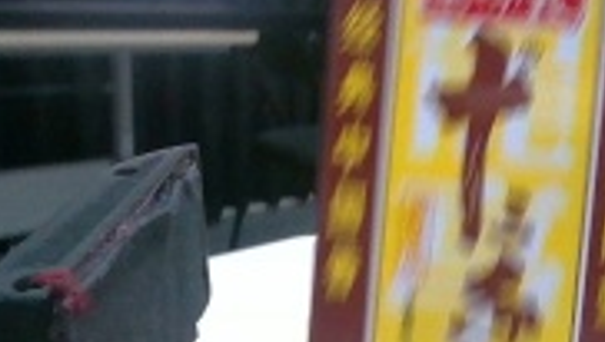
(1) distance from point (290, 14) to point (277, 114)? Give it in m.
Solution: 1.05m
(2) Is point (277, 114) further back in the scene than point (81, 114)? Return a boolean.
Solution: True
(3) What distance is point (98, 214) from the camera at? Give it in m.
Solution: 0.09m
